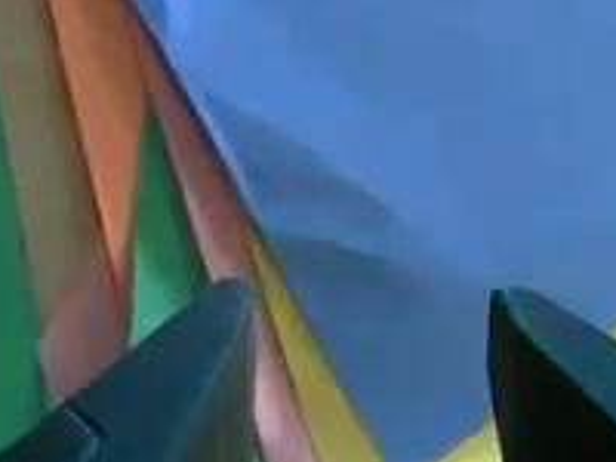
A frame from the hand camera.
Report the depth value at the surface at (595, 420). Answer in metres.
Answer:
0.079 metres.
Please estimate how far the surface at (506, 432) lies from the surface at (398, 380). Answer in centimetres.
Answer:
About 11.4 centimetres.
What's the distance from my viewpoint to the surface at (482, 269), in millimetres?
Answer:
It's roughly 226 millimetres from the lens.
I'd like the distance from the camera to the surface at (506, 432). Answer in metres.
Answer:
0.101 metres from the camera.
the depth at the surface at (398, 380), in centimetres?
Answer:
21.4 centimetres, roughly.
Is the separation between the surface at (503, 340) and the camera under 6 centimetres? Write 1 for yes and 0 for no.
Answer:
0
